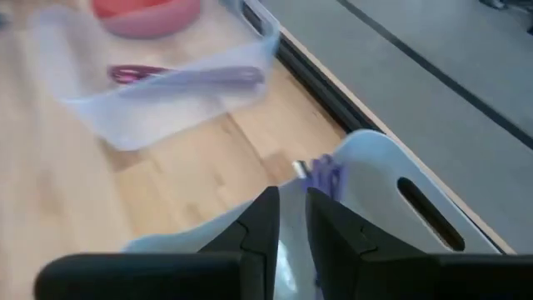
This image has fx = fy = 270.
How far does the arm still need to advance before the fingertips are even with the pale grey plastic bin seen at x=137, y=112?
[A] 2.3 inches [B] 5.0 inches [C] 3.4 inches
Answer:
[B] 5.0 inches
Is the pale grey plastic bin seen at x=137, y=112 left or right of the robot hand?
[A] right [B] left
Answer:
[B] left
